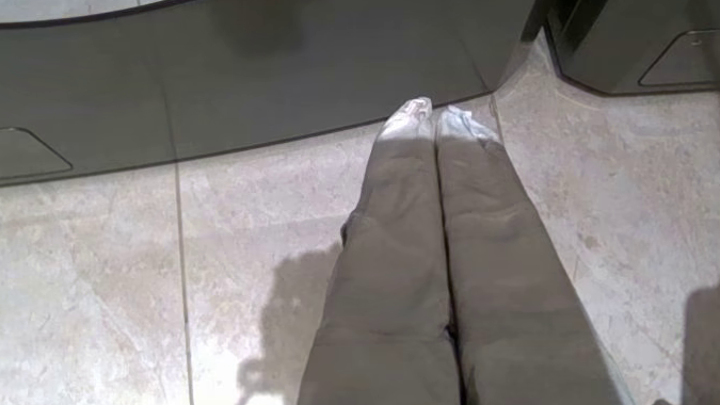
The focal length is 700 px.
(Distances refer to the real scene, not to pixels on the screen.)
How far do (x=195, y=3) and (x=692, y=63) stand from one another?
1.574 feet

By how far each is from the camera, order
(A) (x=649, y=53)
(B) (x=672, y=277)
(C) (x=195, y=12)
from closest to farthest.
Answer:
(C) (x=195, y=12) < (A) (x=649, y=53) < (B) (x=672, y=277)

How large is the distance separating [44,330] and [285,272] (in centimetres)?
24.2

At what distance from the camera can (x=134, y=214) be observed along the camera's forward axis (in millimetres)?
721

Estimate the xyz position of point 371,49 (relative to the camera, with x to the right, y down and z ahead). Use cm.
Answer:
(0.9, -12.7, 57.2)

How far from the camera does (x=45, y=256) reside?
0.71 m

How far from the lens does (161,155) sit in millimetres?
691

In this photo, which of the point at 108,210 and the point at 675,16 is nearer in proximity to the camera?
the point at 675,16

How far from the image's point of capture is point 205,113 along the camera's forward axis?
623mm

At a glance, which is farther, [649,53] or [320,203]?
[320,203]

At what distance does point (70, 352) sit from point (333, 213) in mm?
289

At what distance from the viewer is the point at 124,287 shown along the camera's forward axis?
2.304 ft

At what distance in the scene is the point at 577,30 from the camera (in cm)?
66.9

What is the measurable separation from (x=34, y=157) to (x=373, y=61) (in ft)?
1.07

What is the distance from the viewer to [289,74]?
582 millimetres

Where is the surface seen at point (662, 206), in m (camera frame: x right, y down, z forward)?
(0.313, 0.003, 0.718)

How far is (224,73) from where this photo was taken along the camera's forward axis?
1.822ft

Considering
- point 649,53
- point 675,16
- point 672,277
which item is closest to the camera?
point 675,16

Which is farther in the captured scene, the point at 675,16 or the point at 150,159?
the point at 150,159

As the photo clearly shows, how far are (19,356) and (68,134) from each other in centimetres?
23.5

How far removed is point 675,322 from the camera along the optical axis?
68.5 cm

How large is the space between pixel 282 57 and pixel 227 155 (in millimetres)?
211

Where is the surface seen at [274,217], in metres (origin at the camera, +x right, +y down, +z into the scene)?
(-0.088, 0.015, 0.718)
